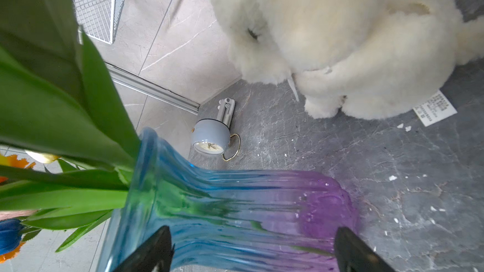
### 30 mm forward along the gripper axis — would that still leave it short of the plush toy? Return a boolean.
True

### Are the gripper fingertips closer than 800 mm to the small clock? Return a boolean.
True

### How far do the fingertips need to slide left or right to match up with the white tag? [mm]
175 mm to the right, roughly.

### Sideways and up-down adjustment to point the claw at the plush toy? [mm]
Move 39 mm to the right and 86 mm up.

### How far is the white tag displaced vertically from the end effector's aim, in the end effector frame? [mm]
I'd say 22 mm up.

